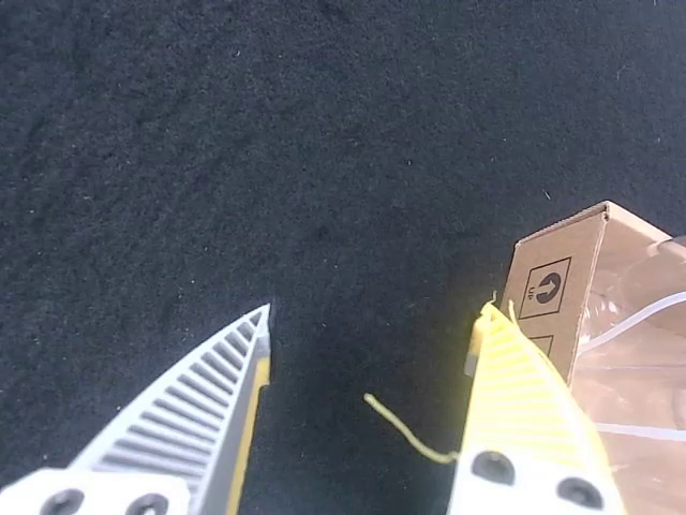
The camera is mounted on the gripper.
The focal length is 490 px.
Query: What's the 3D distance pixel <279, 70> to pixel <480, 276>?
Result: Approximately 0.122 meters.
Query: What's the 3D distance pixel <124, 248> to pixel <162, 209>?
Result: Approximately 0.019 meters.
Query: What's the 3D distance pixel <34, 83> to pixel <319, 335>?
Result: Approximately 0.136 meters.
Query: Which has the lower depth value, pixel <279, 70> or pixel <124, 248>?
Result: Pixel <124, 248>.
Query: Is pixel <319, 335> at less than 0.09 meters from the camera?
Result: No.
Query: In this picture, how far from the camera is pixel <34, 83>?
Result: Approximately 0.174 meters.
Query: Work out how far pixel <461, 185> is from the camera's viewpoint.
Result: Approximately 0.217 meters.
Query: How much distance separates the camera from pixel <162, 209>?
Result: Approximately 0.176 meters.
